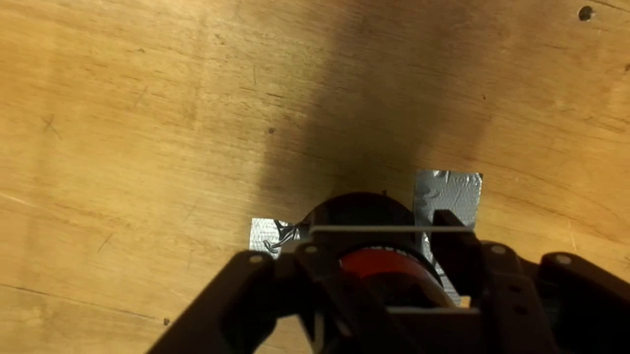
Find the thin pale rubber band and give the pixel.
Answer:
[374, 228]

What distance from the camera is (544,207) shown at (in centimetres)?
26.7

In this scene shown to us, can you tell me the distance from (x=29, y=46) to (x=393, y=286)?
10.68 inches

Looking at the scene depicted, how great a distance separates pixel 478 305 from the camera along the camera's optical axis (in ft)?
0.37

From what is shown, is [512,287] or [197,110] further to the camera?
[197,110]

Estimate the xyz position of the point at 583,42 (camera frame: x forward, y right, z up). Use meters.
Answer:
(0.244, 0.181, 0.093)

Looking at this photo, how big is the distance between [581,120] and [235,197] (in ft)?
0.82

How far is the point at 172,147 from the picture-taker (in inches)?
9.91

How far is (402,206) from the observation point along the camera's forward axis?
262 mm

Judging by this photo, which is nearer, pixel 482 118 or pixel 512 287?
pixel 512 287

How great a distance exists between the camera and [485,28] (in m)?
0.24

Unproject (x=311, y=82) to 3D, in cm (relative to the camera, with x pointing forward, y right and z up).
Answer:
(24.6, -0.4, 6.6)

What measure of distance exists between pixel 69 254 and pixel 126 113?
114mm

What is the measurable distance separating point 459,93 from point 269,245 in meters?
0.17

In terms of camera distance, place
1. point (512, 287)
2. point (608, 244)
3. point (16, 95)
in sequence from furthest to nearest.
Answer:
point (608, 244), point (16, 95), point (512, 287)

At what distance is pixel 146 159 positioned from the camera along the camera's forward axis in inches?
9.95

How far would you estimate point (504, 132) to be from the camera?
0.838 feet

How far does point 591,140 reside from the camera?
258mm
